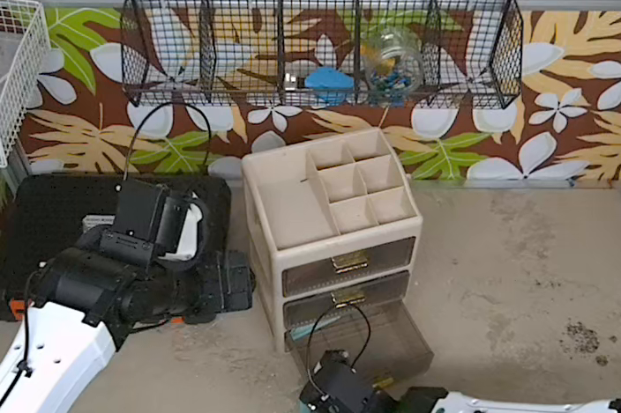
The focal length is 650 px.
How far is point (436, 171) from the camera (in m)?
1.26
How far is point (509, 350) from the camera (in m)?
1.01
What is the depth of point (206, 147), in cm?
122.1
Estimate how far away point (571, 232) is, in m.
1.19
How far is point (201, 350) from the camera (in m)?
1.01
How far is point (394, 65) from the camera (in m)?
1.00
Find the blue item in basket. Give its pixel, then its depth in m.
(329, 83), 0.969 m
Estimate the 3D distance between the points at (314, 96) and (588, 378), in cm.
59.6
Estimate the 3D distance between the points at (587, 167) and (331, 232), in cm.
67.4
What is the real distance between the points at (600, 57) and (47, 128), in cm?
96.0
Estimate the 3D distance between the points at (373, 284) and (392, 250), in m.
0.06
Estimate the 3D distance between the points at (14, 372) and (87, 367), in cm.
5.3
